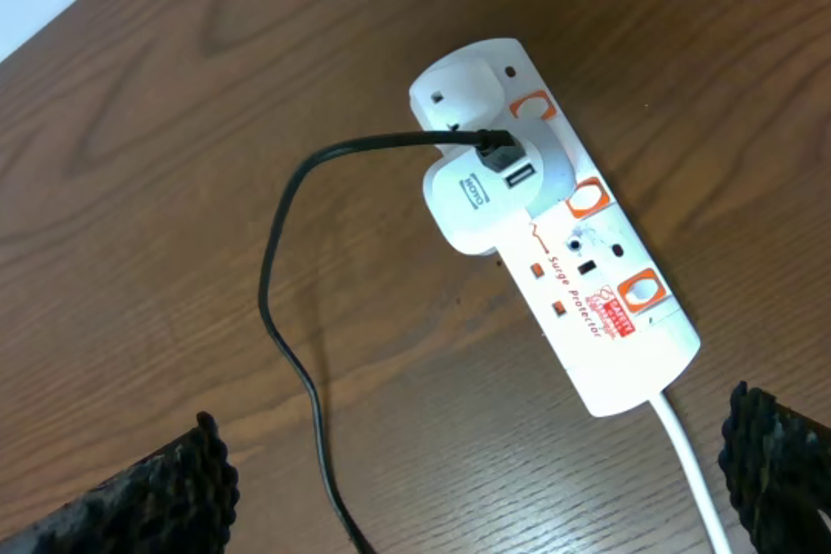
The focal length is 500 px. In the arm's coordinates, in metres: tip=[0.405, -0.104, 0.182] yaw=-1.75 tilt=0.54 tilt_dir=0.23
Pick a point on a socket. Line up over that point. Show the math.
Socket: at (605, 285)
Going straight down, the gripper lands at: (542, 358)
Gap right in the image ≈ 0.033 m
Gap up in the image ≈ 0.041 m
Image right, in the arm's axes = (cos(yaw), sin(yaw)) = (cos(-1.75), sin(-1.75)) = (-0.178, -0.984)
Image up, in the arm's axes = (-sin(yaw), cos(yaw)) = (0.984, -0.178)
Move = gap right * image right + gap up * image up = 0.033 * (-0.178, -0.984) + 0.041 * (0.984, -0.178) = (0.034, -0.040) m
Target = tip + move = (0.405, -0.104) + (0.034, -0.040) = (0.439, -0.144) m
Distance to move = sqrt(0.034^2 + (-0.040)^2) = 0.052 m
Lined up before moving (within 0.02 m)? 0.052 >= 0.02, so no
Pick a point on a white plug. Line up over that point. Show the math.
White plug: at (490, 200)
Going straight down, the gripper lands at: (542, 358)
Gap right in the image ≈ -0.018 m
Gap up in the image ≈ 0.077 m
Image right, in the arm's axes = (cos(yaw), sin(yaw)) = (cos(-1.75), sin(-1.75)) = (-0.178, -0.984)
Image up, in the arm's axes = (-sin(yaw), cos(yaw)) = (0.984, -0.178)
Move = gap right * image right + gap up * image up = -0.018 * (-0.178, -0.984) + 0.077 * (0.984, -0.178) = (0.079, 0.004) m
Target = tip + move = (0.405, -0.104) + (0.079, 0.004) = (0.484, -0.100) m
Distance to move = sqrt(0.079^2 + 0.004^2) = 0.079 m
Lined up before moving (within 0.02 m)? 0.079 >= 0.02, so no
